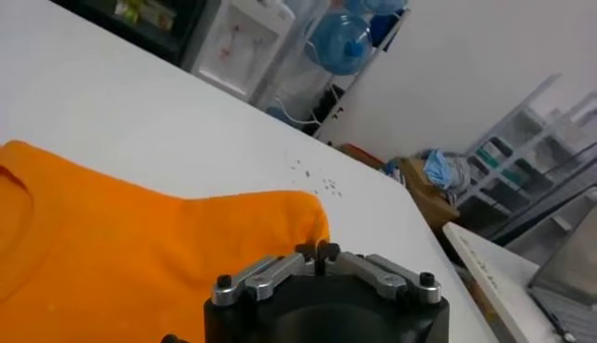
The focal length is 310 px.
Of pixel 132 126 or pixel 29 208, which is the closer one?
pixel 29 208

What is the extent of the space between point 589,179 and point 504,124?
734 millimetres

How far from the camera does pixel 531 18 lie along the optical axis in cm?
181.7

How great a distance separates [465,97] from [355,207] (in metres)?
1.946

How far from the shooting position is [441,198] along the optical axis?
2.163 metres

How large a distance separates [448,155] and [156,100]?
2346 millimetres

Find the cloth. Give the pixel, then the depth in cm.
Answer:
[121, 261], 23.9 cm

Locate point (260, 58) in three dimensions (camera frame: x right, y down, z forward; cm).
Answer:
(-17.3, -53.6, 139.4)

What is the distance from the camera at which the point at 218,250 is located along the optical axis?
0.279 m

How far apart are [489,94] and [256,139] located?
85.27 inches

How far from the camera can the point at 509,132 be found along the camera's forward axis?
7.469 feet

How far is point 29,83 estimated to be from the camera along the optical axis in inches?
12.62

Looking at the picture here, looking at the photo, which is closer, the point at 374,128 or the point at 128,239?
the point at 128,239

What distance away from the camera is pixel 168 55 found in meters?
1.396

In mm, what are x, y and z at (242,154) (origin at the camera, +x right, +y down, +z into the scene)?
(-85, -33, 461)

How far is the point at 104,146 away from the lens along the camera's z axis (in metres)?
0.319

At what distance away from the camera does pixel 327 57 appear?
4.586ft

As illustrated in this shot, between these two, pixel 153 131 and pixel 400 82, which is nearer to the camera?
pixel 153 131
